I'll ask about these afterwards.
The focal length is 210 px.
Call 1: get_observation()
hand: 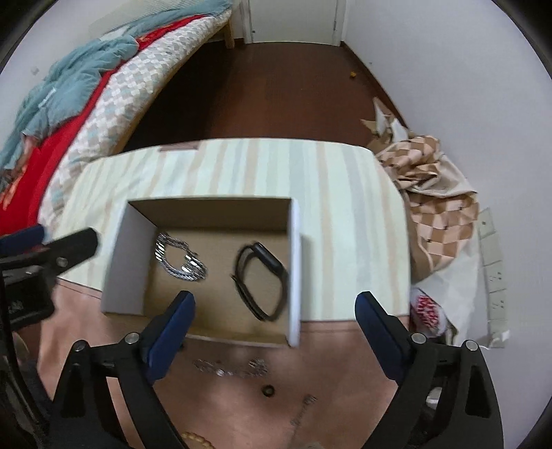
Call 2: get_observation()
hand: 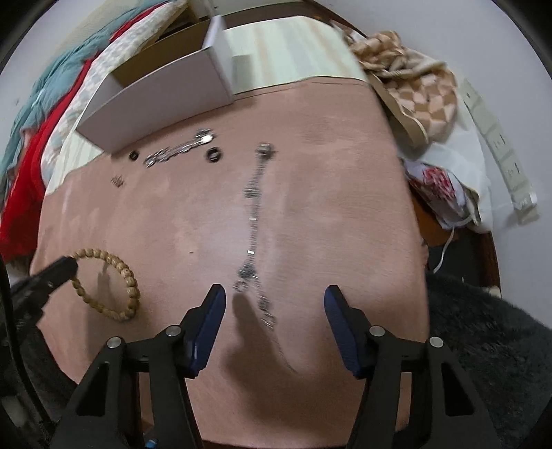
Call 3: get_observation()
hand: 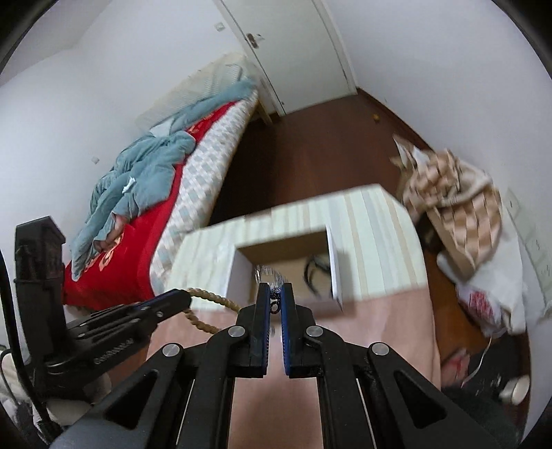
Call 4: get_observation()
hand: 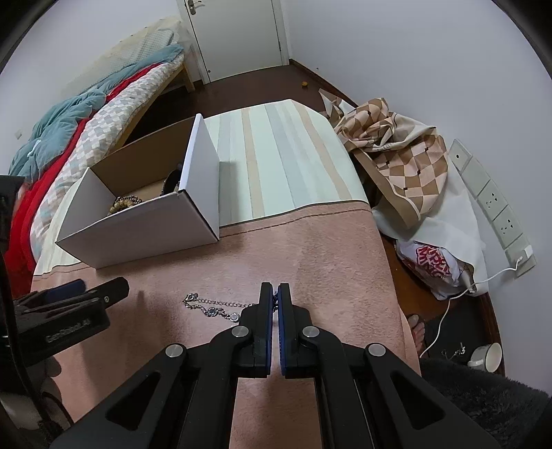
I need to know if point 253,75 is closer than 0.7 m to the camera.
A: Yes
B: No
B
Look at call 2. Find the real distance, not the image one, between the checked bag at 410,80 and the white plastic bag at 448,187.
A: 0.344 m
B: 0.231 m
A
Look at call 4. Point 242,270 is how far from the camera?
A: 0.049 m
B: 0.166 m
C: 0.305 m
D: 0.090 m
B
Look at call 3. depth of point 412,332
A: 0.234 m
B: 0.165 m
A
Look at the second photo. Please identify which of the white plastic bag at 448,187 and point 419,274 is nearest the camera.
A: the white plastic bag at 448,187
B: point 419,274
B
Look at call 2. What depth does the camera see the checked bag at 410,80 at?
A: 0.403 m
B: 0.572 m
A
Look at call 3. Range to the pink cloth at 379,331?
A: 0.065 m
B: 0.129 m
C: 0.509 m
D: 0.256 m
D
